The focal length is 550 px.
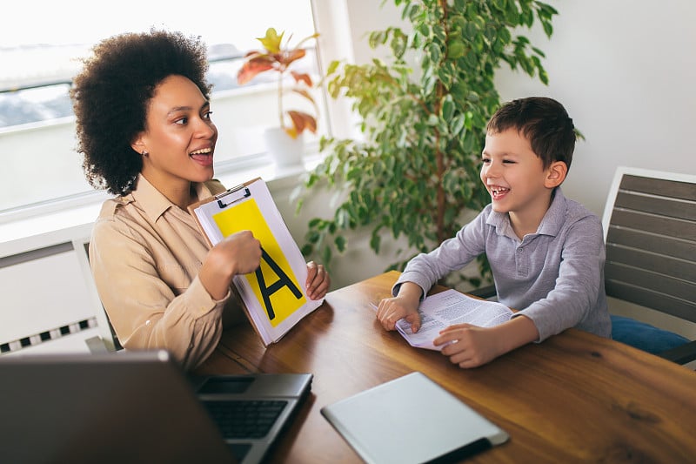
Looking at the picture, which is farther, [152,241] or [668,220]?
[668,220]

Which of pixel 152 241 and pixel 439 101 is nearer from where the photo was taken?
pixel 152 241

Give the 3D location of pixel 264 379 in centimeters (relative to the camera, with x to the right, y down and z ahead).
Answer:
(-14, 25, 93)

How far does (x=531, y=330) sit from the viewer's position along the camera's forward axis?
3.15 feet

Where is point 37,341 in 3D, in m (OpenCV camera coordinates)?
(-1.00, 0.35, 1.77)

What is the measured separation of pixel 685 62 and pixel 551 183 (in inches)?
39.8

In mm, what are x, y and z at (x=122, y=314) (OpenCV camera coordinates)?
(-447, 164, 1086)

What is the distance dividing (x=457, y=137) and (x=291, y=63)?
75 cm

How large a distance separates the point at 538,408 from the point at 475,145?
1304 millimetres

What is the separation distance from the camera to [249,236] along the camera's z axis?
104cm

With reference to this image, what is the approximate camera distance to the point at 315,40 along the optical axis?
2521 millimetres

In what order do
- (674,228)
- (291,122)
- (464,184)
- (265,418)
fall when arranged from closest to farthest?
(265,418) → (674,228) → (464,184) → (291,122)

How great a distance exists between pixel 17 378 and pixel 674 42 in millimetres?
2138

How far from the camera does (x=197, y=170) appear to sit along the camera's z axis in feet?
4.08

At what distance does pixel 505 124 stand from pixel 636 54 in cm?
107

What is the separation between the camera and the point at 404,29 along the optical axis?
2.41 m

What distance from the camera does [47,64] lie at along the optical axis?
205cm

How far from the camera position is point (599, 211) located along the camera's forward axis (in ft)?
7.59

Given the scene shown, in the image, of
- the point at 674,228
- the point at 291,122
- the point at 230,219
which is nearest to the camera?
the point at 230,219

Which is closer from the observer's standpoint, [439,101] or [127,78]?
[127,78]

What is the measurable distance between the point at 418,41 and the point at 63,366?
1.64 metres

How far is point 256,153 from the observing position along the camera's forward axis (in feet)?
8.28

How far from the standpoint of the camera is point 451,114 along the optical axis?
188cm
